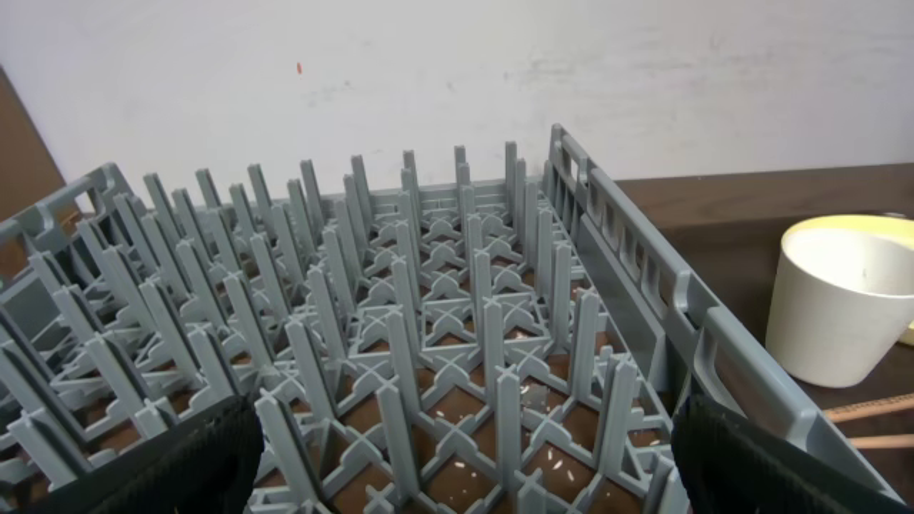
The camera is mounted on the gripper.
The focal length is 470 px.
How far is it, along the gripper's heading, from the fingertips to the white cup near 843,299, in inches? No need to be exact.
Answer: about 6 in
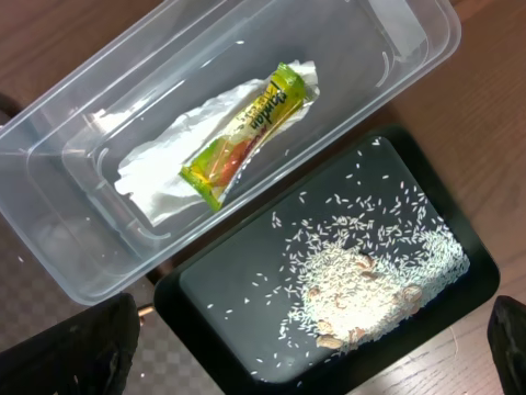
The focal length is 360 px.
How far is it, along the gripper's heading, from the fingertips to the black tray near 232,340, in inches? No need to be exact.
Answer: about 8 in
